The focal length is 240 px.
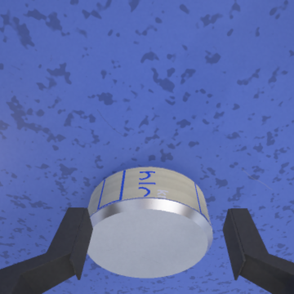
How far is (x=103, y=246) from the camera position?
150 millimetres

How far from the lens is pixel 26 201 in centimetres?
17.9

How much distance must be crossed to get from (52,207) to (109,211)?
0.07 metres

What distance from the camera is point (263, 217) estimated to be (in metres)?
0.19

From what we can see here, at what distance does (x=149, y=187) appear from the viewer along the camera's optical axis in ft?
0.45

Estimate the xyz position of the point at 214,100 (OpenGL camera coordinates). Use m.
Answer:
(0.037, 0.026, -0.128)

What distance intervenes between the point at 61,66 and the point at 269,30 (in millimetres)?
101

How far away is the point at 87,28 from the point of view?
110 millimetres

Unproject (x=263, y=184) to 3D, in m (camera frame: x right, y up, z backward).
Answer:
(0.084, -0.027, -0.165)

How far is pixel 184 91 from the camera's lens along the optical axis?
0.412 ft

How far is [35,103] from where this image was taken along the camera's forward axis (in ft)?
0.43

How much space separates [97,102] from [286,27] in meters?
0.10

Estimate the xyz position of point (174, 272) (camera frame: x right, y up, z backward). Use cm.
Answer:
(2.0, -9.0, -16.9)

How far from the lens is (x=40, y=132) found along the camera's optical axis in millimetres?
143

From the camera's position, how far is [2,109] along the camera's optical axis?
0.442 ft

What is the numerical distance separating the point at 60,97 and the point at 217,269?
219mm
